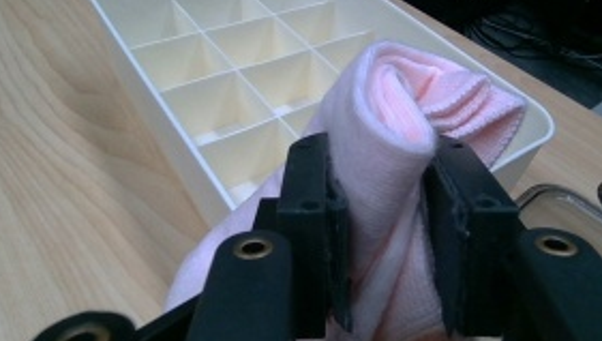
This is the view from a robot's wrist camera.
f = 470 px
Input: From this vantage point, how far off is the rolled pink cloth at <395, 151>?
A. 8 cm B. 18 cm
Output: A
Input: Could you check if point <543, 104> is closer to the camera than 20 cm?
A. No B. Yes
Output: A
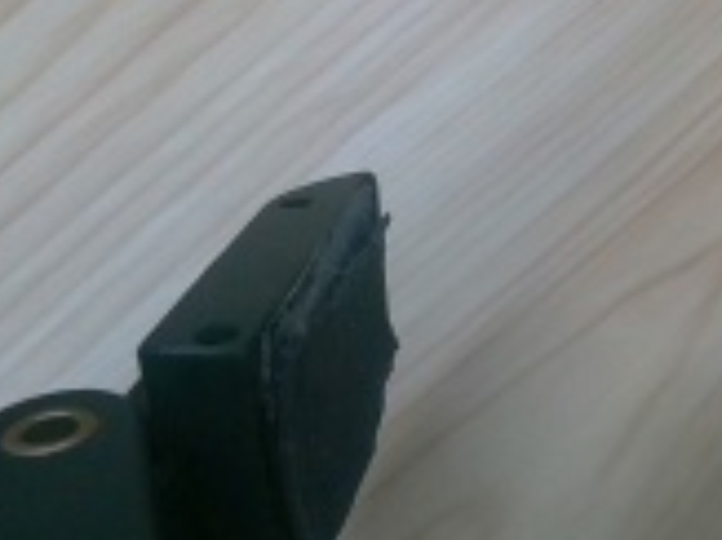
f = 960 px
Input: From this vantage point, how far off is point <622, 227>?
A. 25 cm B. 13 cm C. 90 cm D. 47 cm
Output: B
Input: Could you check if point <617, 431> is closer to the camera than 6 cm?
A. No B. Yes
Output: A
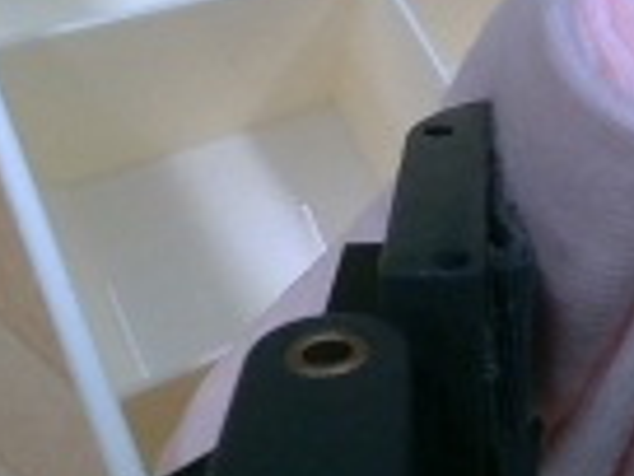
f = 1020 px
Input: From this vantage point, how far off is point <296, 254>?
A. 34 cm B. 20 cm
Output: B
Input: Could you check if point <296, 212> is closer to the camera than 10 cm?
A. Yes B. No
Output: B
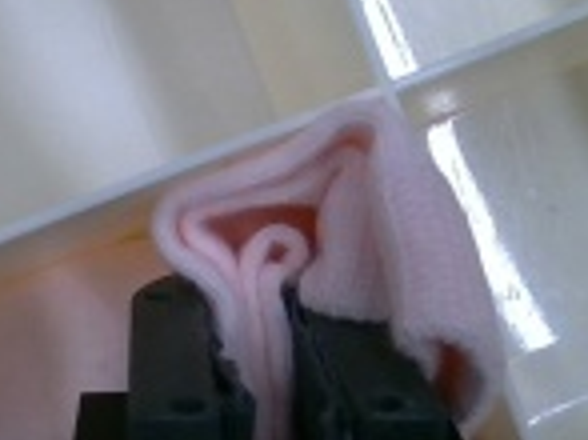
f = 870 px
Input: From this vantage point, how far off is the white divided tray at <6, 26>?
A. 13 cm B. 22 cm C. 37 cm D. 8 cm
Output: A
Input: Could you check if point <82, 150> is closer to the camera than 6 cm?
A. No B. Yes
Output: A
